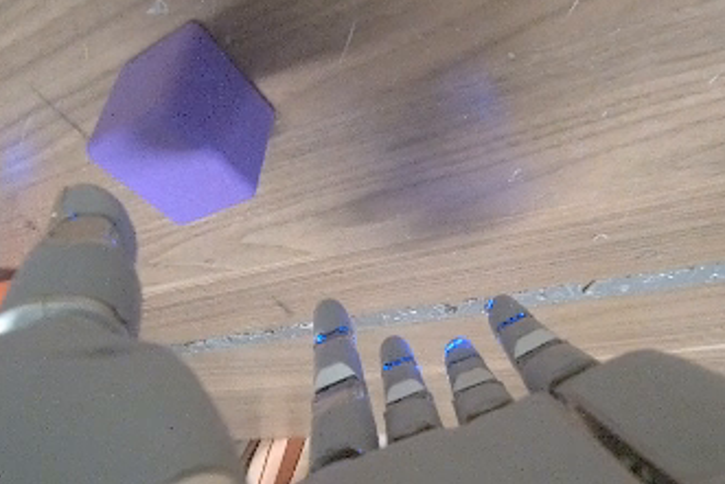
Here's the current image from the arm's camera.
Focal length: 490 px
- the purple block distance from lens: 15.5 centimetres.
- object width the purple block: 5.8 centimetres.
